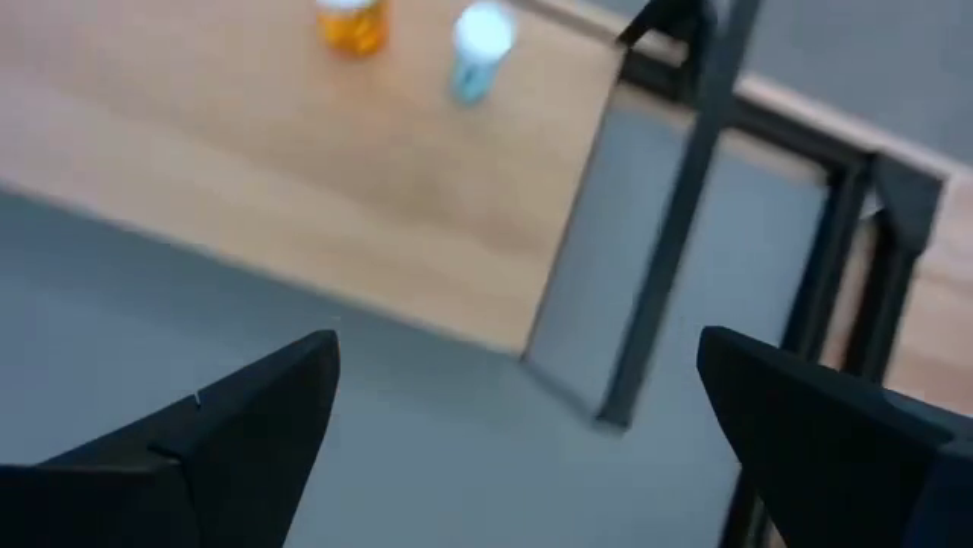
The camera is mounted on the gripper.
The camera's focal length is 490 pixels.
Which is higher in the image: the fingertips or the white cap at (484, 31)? The white cap at (484, 31)
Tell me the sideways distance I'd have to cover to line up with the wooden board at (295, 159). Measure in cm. Left 11.5 centimeters
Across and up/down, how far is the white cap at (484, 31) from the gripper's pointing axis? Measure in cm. Left 1.1 centimeters and up 8.1 centimeters
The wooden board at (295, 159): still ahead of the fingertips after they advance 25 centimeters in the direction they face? No
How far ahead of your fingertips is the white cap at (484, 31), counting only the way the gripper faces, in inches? About 6.1 inches
